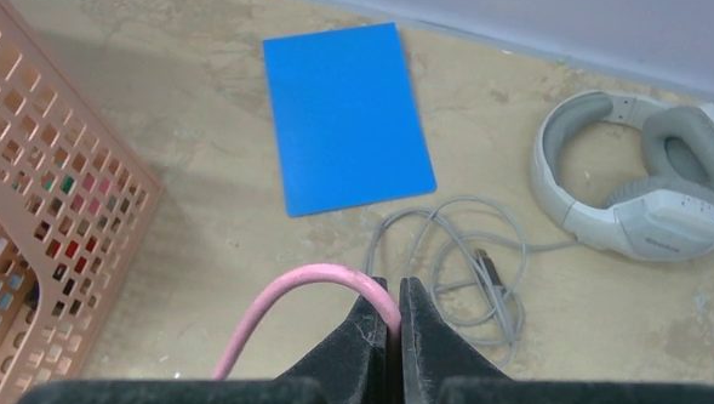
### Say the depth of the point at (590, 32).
60.9 centimetres

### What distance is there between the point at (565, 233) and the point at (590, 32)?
25.1 centimetres

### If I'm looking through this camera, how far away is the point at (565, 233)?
53.3 centimetres

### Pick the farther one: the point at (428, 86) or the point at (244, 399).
the point at (428, 86)

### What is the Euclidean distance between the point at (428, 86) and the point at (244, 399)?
61.5 centimetres

